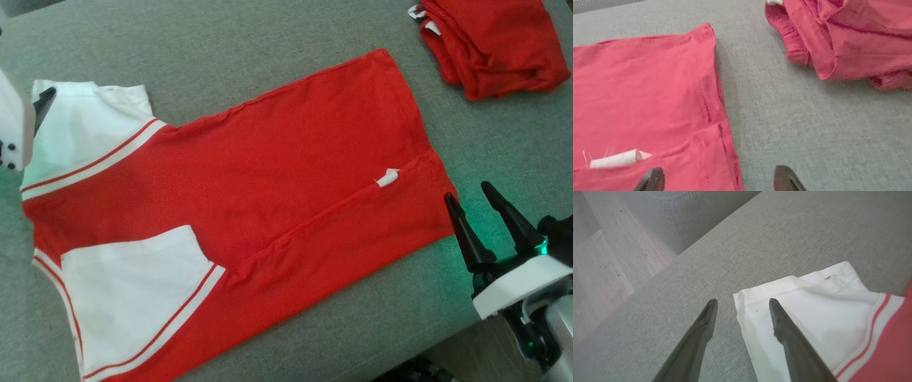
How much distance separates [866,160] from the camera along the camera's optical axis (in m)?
0.163

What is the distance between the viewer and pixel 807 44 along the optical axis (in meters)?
0.209

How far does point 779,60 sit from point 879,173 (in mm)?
117

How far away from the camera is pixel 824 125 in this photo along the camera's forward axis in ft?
0.601

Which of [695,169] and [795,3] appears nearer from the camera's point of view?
[695,169]

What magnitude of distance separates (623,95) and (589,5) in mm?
419

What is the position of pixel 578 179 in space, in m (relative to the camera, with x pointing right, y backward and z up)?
(-0.096, -0.144, -0.048)

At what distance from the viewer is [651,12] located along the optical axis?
0.333 metres

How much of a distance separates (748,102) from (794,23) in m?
0.070

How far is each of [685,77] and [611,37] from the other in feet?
0.400

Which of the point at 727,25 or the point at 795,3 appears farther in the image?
the point at 727,25

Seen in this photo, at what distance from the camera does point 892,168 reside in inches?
6.29

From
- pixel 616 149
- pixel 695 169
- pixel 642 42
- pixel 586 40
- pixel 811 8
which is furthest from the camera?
pixel 586 40

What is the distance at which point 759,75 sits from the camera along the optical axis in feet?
0.724

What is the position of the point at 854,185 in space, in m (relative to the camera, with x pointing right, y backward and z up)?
(0.063, -0.152, -0.050)

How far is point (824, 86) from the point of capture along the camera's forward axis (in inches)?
8.32

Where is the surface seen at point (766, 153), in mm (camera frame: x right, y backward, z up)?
(15, -167, -35)

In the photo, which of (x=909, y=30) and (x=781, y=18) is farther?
(x=781, y=18)

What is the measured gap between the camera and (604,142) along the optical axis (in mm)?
169

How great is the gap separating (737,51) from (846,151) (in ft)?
0.417

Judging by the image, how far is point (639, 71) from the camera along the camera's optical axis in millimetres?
224

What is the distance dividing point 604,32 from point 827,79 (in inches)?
8.96

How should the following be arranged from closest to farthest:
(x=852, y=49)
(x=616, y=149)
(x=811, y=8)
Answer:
(x=616, y=149), (x=852, y=49), (x=811, y=8)
